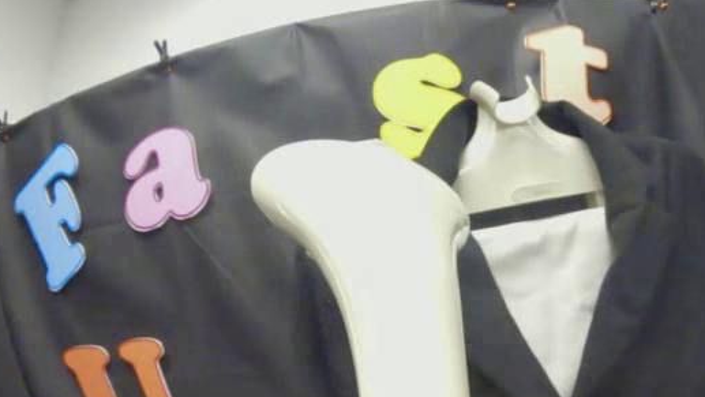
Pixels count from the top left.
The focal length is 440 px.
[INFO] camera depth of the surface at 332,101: 84.7 centimetres
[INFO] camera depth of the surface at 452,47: 87.9 centimetres
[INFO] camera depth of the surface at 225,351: 75.9 centimetres
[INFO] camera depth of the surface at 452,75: 85.1 centimetres
